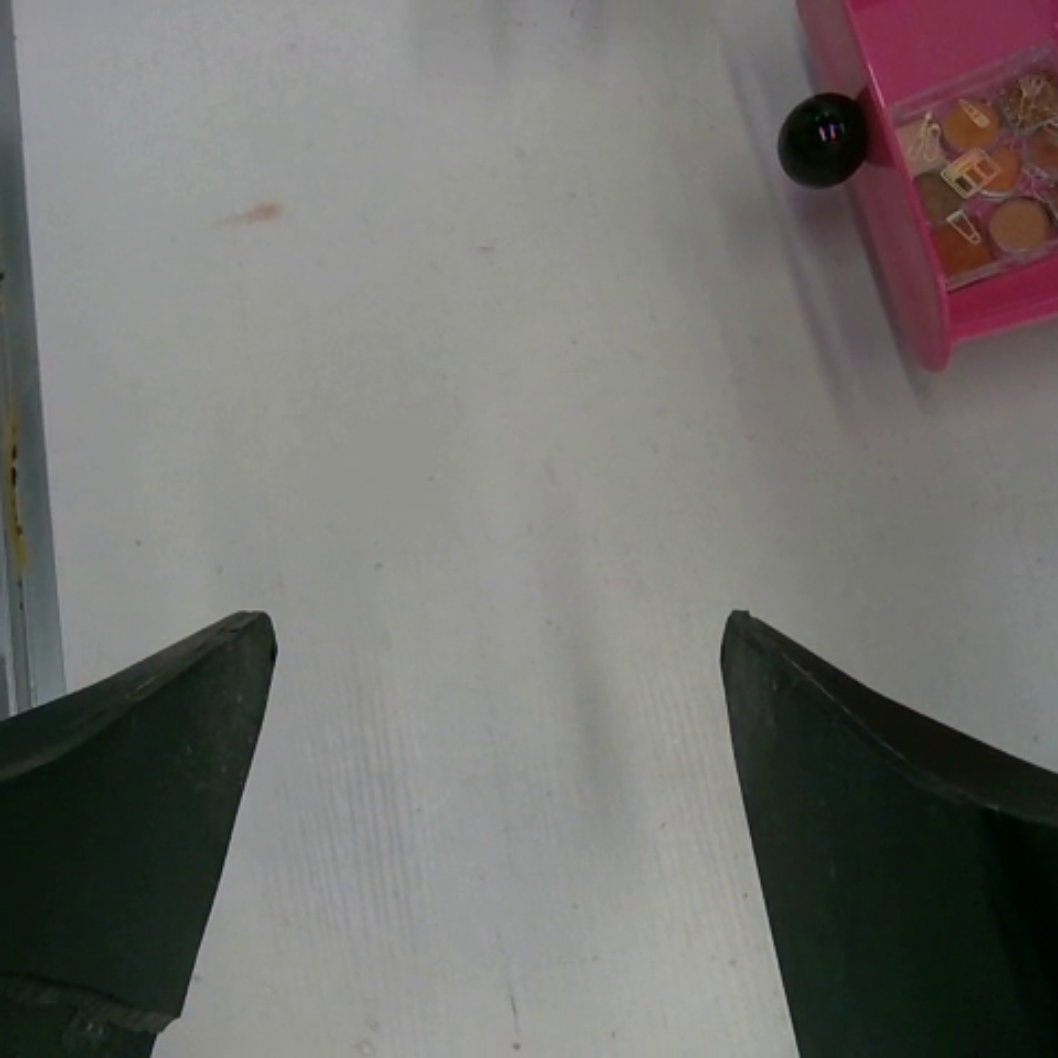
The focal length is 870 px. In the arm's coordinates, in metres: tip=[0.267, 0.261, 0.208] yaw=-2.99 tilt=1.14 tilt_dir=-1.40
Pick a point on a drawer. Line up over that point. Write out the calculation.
Drawer: at (907, 247)
Going straight down, the gripper lands at: (533, 708)
Offset right in the image: about 0.125 m
Offset up in the image: about 0.145 m
Image right, in the arm's axes = (cos(yaw), sin(yaw)) = (cos(-2.99), sin(-2.99)) = (-0.989, -0.151)
Image up, in the arm's axes = (-sin(yaw), cos(yaw)) = (0.151, -0.989)
Move = offset right * image right + offset up * image up = 0.125 * (-0.989, -0.151) + 0.145 * (0.151, -0.989) = (-0.102, -0.162) m
Goal = tip + move = (0.267, 0.261) + (-0.102, -0.162) = (0.165, 0.099) m
Distance to move = sqrt((-0.102)^2 + (-0.162)^2) = 0.191 m
Lined up before moving (within 0.02 m)? 0.191 >= 0.02, so no
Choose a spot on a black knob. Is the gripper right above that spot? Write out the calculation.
Black knob: at (825, 139)
Going straight down, the gripper lands at: (533, 708)
Offset right in the image: about 0.100 m
Offset up in the image: about 0.182 m
Image right, in the arm's axes = (cos(yaw), sin(yaw)) = (cos(-2.99), sin(-2.99)) = (-0.989, -0.151)
Image up, in the arm's axes = (-sin(yaw), cos(yaw)) = (0.151, -0.989)
Move = offset right * image right + offset up * image up = 0.100 * (-0.989, -0.151) + 0.182 * (0.151, -0.989) = (-0.071, -0.195) m
Goal = tip + move = (0.267, 0.261) + (-0.071, -0.195) = (0.196, 0.066) m
Distance to move = sqrt((-0.071)^2 + (-0.195)^2) = 0.208 m
Lined up (within 0.02 m)? 0.208 >= 0.02, so no
